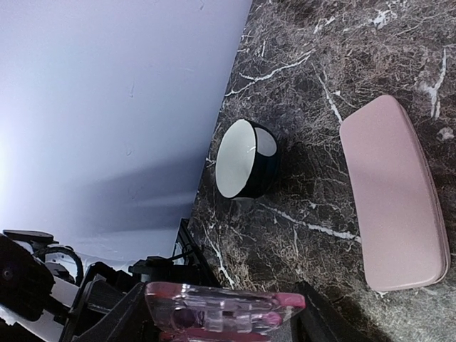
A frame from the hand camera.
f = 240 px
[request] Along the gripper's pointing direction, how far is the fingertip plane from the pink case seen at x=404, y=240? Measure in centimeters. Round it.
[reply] The pink case seen at x=404, y=240: 4cm.
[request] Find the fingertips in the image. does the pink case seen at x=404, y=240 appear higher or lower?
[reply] The pink case seen at x=404, y=240 is higher in the image.
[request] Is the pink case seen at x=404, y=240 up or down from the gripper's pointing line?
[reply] It's down in the gripper's frame.
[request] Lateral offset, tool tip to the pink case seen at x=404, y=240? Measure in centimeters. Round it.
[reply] My estimate is 14cm right.
